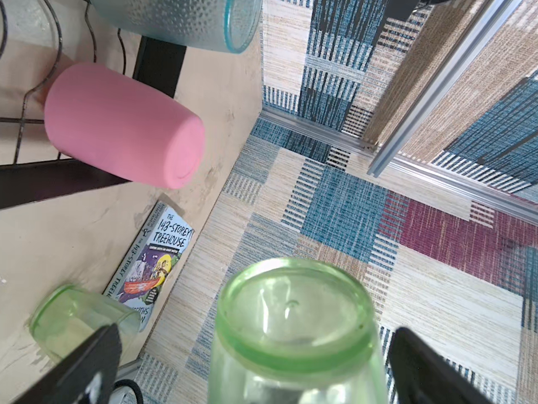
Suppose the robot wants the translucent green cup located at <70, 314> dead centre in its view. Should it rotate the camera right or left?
Left.
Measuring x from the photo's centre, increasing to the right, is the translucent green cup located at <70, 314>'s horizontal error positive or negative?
Negative.
